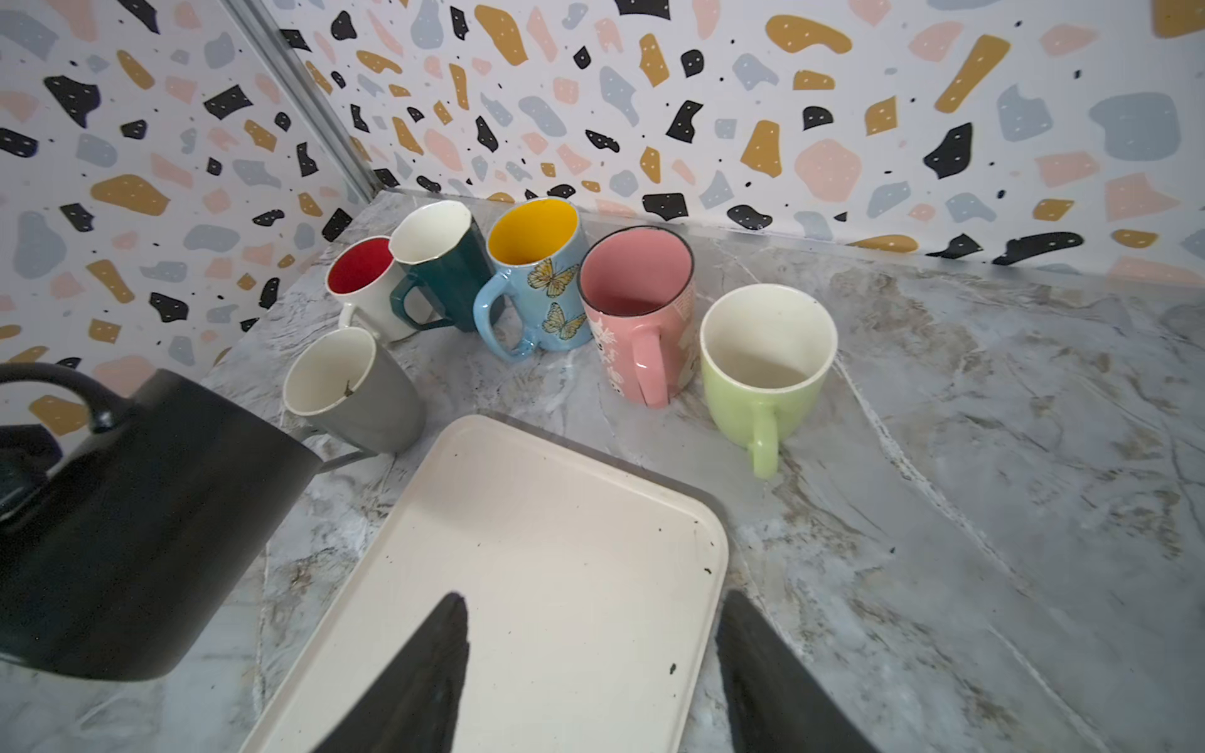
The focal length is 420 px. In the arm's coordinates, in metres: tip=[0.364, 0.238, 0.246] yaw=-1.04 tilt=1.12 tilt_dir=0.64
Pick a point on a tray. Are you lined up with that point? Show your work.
Tray: pixel (583, 558)
Going straight down, the gripper lands at: (670, 676)
Offset right in the picture ≈ -0.057 m
Offset up in the picture ≈ 0.071 m
Picture right, in the arm's axes = (cos(yaw), sin(yaw)) = (cos(-1.04), sin(-1.04)) = (0.506, -0.862)
Picture up, in the arm's axes = (-sin(yaw), cos(yaw)) = (0.862, 0.506)
Move = offset right × picture right + offset up × picture up = -0.057 × (0.506, -0.862) + 0.071 × (0.862, 0.506) = (0.032, 0.085) m
Target = tip + move = (0.364, 0.238) + (0.032, 0.085) = (0.396, 0.323) m
Distance to move = √(0.032² + 0.085²) = 0.091 m
Lined up (within 0.02 m)? 0.091 ≥ 0.02, so no
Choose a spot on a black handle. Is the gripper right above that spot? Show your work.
Black handle: pixel (107, 403)
Going straight down, the gripper lands at: (670, 676)
Offset right in the picture ≈ -0.190 m
Offset up in the picture ≈ 0.076 m
Picture right, in the arm's axes = (cos(yaw), sin(yaw)) = (cos(-1.04), sin(-1.04)) = (0.506, -0.862)
Picture up, in the arm's axes = (-sin(yaw), cos(yaw)) = (0.862, 0.506)
Move = offset right × picture right + offset up × picture up = -0.190 × (0.506, -0.862) + 0.076 × (0.862, 0.506) = (-0.031, 0.202) m
Target = tip + move = (0.364, 0.238) + (-0.031, 0.202) = (0.333, 0.440) m
Distance to move = √((-0.031)² + 0.202²) = 0.204 m
Lined up (within 0.02 m)? 0.204 ≥ 0.02, so no
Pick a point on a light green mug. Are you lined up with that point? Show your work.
Light green mug: pixel (767, 333)
Going straight down, the gripper lands at: (670, 676)
Offset right in the picture ≈ 0.100 m
Offset up in the picture ≈ 0.190 m
Picture right, in the arm's axes = (cos(yaw), sin(yaw)) = (cos(-1.04), sin(-1.04)) = (0.506, -0.862)
Picture up, in the arm's axes = (-sin(yaw), cos(yaw)) = (0.862, 0.506)
Move = offset right × picture right + offset up × picture up = 0.100 × (0.506, -0.862) + 0.190 × (0.862, 0.506) = (0.214, 0.010) m
Target = tip + move = (0.364, 0.238) + (0.214, 0.010) = (0.578, 0.248) m
Distance to move = √(0.214² + 0.010²) = 0.214 m
Lined up (within 0.02 m)? 0.214 ≥ 0.02, so no
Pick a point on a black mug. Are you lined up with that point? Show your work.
Black mug: pixel (132, 539)
Going straight down, the gripper lands at: (670, 676)
Offset right in the picture ≈ -0.178 m
Offset up in the picture ≈ 0.034 m
Picture right, in the arm's axes = (cos(yaw), sin(yaw)) = (cos(-1.04), sin(-1.04)) = (0.506, -0.862)
Picture up, in the arm's axes = (-sin(yaw), cos(yaw)) = (0.862, 0.506)
Move = offset right × picture right + offset up × picture up = -0.178 × (0.506, -0.862) + 0.034 × (0.862, 0.506) = (-0.061, 0.171) m
Target = tip + move = (0.364, 0.238) + (-0.061, 0.171) = (0.303, 0.409) m
Distance to move = √((-0.061)² + 0.171²) = 0.182 m
Lined up (within 0.02 m)? 0.182 ≥ 0.02, so no
